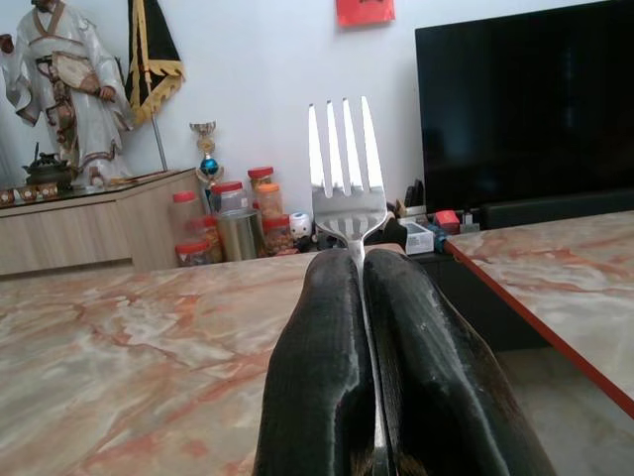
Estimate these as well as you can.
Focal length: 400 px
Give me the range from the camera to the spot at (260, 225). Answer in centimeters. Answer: 128.8 cm
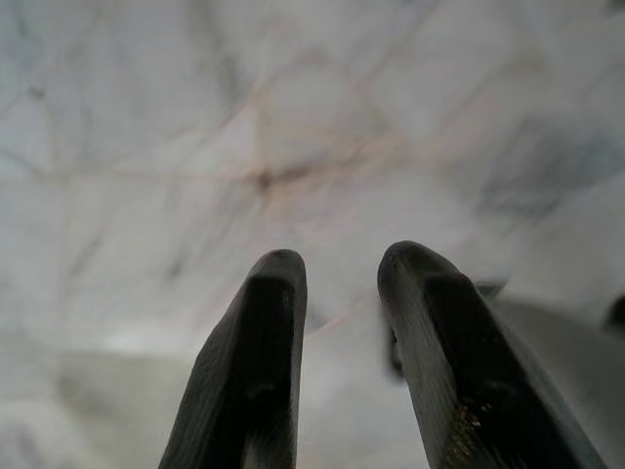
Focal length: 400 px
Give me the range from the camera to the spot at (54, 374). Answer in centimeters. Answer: 80.7 cm
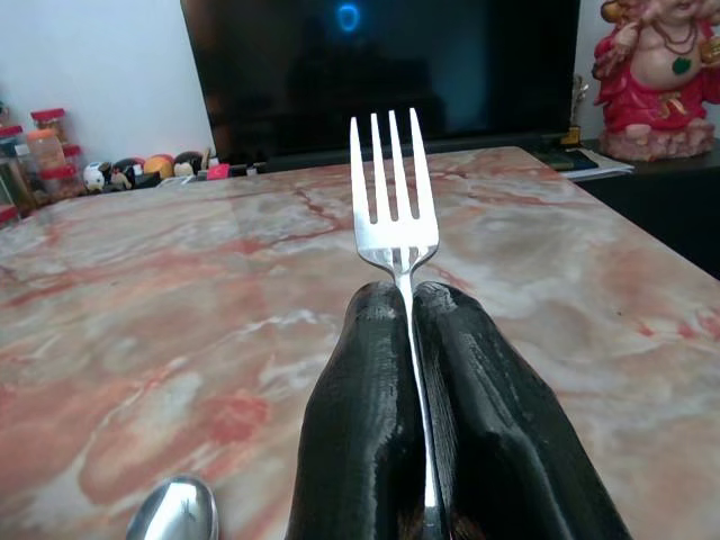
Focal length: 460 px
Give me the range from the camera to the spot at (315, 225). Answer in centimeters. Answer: 56.0 cm
